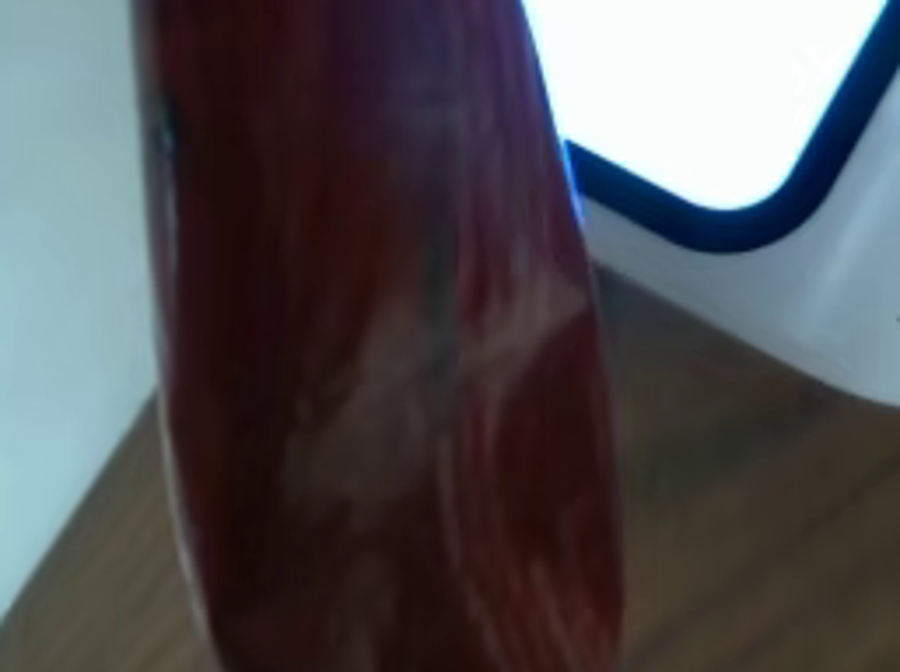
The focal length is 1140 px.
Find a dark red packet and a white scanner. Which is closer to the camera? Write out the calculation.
Dark red packet: pixel (372, 414), depth: about 6.2 cm
White scanner: pixel (877, 29), depth: about 14.4 cm
Depths: 6.2 < 14.4
Answer: dark red packet
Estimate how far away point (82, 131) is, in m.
0.241
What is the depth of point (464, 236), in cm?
6.3
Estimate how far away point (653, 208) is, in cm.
15.7
